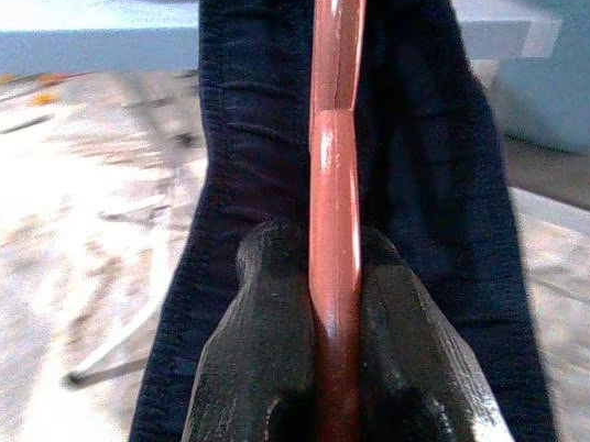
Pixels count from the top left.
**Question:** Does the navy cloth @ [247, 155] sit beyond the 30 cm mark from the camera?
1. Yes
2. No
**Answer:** 2.

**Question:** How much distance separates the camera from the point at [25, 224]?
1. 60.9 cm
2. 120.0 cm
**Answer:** 2.

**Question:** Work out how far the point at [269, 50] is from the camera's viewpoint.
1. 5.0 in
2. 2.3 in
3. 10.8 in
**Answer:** 1.

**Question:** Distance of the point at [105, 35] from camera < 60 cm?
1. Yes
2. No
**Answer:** 1.

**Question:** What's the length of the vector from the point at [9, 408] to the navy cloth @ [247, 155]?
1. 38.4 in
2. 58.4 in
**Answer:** 1.

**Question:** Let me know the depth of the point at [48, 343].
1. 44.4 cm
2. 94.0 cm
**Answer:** 2.

